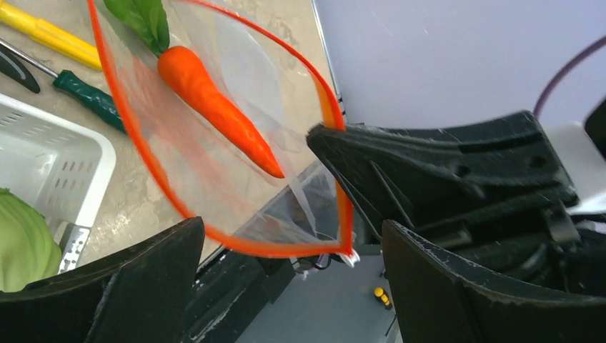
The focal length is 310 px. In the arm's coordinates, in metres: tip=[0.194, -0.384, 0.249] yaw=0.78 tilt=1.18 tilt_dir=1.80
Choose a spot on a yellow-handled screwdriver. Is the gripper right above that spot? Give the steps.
Yellow-handled screwdriver: at (34, 26)
Where the gripper would land: (104, 206)
Gap right in the image ≈ -0.062 m
Gap up in the image ≈ 0.145 m
Image right, in the arm's axes = (cos(yaw), sin(yaw)) = (cos(0.78), sin(0.78)) = (0.711, 0.703)
Image up, in the arm's axes = (-sin(yaw), cos(yaw)) = (-0.703, 0.711)
Move = gap right × image right + gap up × image up = -0.062 × (0.711, 0.703) + 0.145 × (-0.703, 0.711) = (-0.146, 0.060) m
New position = tip + move = (0.194, -0.384) + (-0.146, 0.060) = (0.048, -0.324) m
Length of the move = √((-0.146)² + 0.060²) = 0.158 m
Lined up (within 0.02 m)? 0.158 ≥ 0.02, so no
